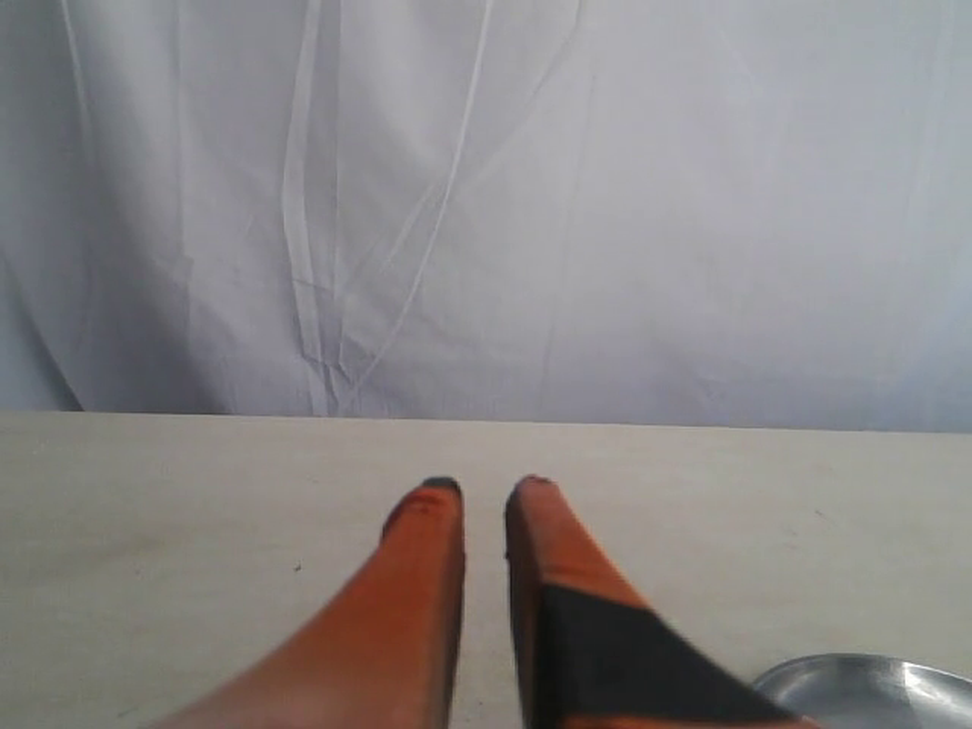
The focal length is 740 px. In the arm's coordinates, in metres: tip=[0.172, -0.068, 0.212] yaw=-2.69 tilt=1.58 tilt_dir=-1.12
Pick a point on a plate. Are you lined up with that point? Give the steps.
Plate: pixel (872, 685)
Where the gripper would land, going straight down: below the image
Offset right in the image ≈ 0.212 m
Offset up in the image ≈ 0.172 m
Image right, in the arm's axes = (cos(yaw), sin(yaw)) = (cos(-2.69), sin(-2.69)) = (-0.900, -0.436)
Image up, in the arm's axes = (-sin(yaw), cos(yaw)) = (0.436, -0.900)
Move = offset right * image right + offset up * image up = 0.212 * (-0.900, -0.436) + 0.172 * (0.436, -0.900) = (-0.116, -0.247) m
New position = tip + move = (0.172, -0.068) + (-0.116, -0.247) = (0.056, -0.315) m
Distance to move = sqrt((-0.116)^2 + (-0.247)^2) = 0.273 m
Lined up (within 0.02 m)? 0.273 >= 0.02, so no
